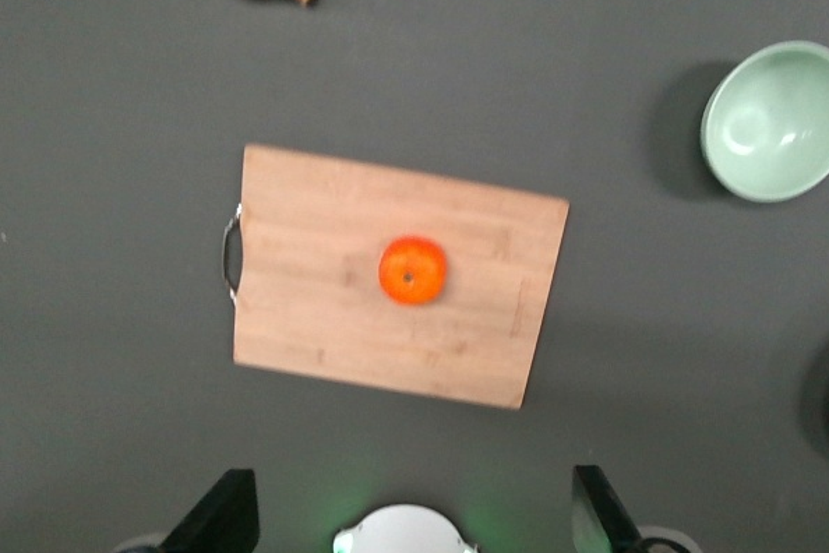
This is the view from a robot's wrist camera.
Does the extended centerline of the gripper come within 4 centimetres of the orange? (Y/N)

N.

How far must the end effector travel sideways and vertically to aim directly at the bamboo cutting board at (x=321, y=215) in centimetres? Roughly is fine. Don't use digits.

Twelve centimetres left; eleven centimetres up.

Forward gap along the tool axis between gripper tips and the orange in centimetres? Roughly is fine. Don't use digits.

Thirty-six centimetres.

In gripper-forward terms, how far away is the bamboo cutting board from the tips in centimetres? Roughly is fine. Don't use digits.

Forty centimetres.

